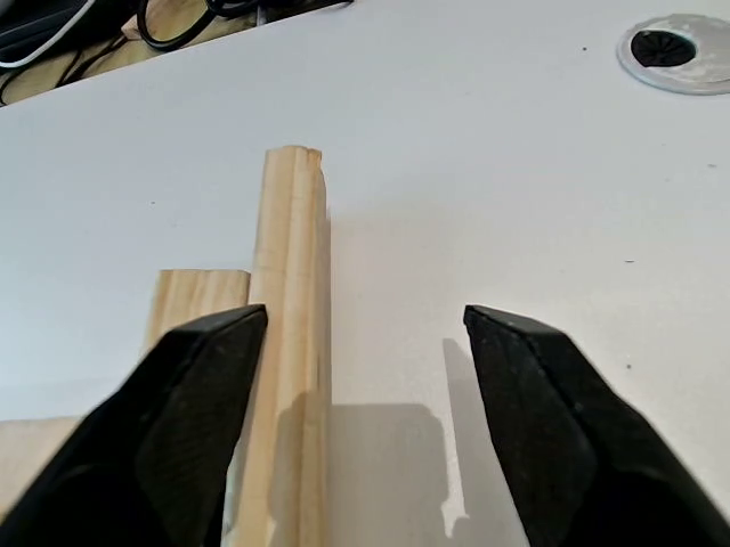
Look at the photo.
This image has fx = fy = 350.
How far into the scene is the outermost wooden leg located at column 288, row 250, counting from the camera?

11.4 centimeters

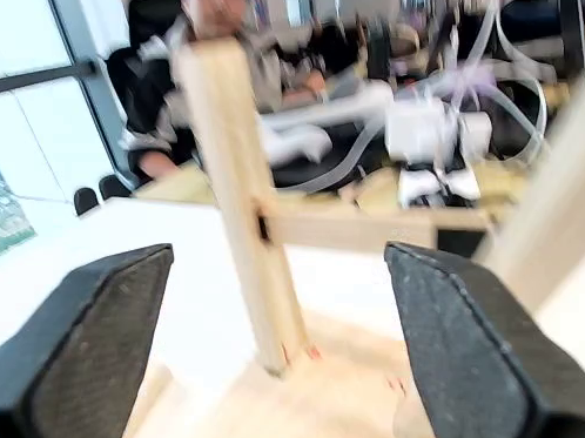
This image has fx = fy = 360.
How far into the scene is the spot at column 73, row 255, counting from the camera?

47.9 centimeters

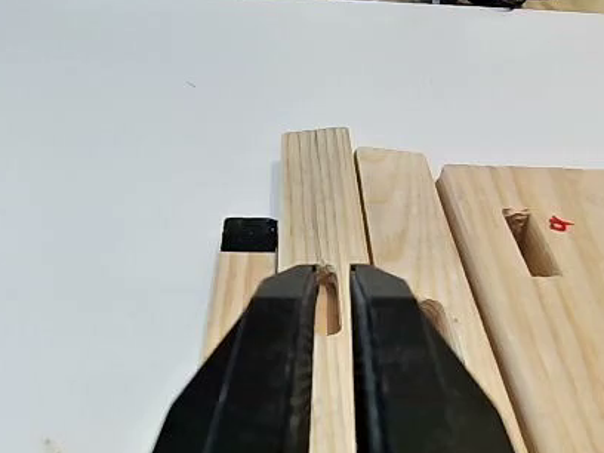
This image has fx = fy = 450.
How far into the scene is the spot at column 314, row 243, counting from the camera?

17.0 centimeters

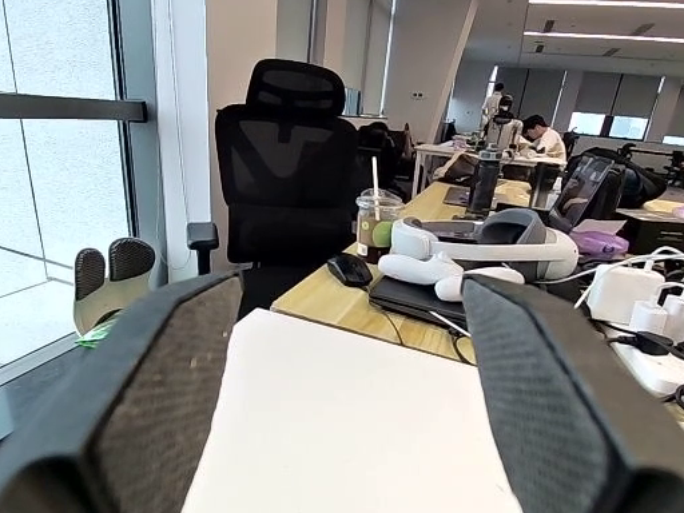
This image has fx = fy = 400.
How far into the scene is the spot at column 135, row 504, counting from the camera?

5.8 centimeters

